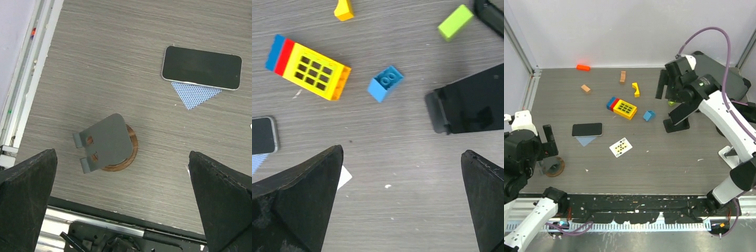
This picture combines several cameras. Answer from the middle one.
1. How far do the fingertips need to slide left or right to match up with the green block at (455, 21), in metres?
0.080 to the right
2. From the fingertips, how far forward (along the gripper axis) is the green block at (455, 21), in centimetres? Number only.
26.4
